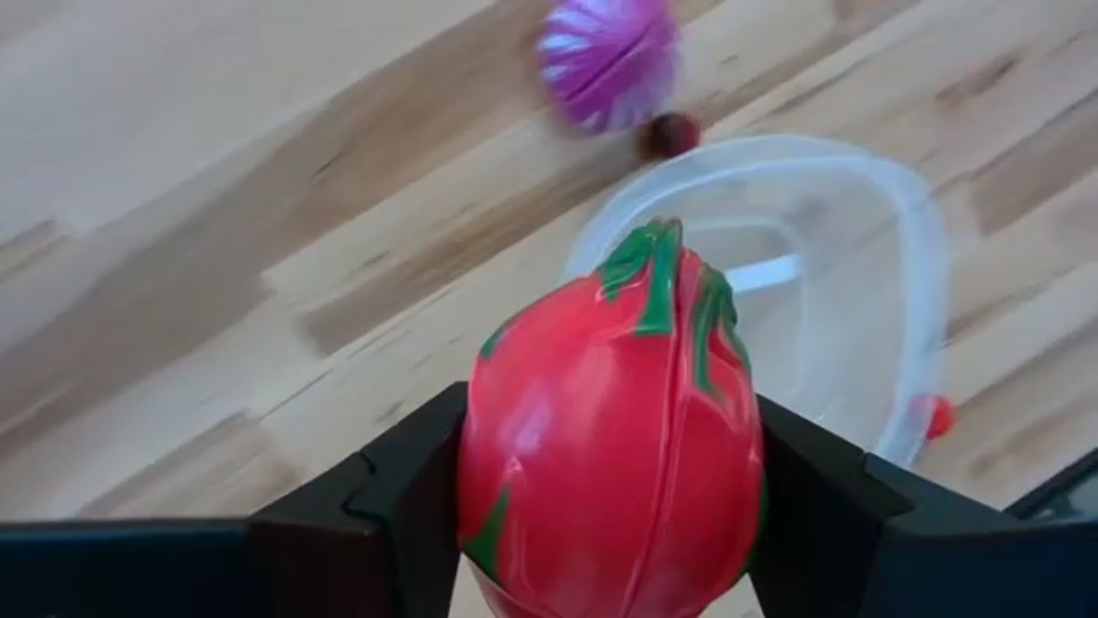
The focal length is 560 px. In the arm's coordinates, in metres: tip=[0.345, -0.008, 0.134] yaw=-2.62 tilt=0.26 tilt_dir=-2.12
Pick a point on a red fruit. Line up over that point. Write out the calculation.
Red fruit: pixel (611, 457)
Where the gripper would land: (604, 410)
Offset right in the picture: about -0.011 m
Offset up in the picture: about 0.009 m (as if seen from straight overhead; perspective puts the point's pixel below the landing spot)
Picture right, in the arm's axes = (cos(yaw), sin(yaw)) = (cos(-2.62), sin(-2.62)) = (-0.867, -0.498)
Picture up, in the arm's axes = (-sin(yaw), cos(yaw)) = (0.498, -0.867)
Move = offset right * picture right + offset up * picture up = -0.011 * (-0.867, -0.498) + 0.009 * (0.498, -0.867) = (0.014, -0.002) m
Goal = tip + move = (0.345, -0.008) + (0.014, -0.002) = (0.359, -0.010) m
Distance to move = sqrt(0.014^2 + (-0.002)^2) = 0.014 m
Lined up already (within 0.02 m)? 0.014 < 0.02, so yes
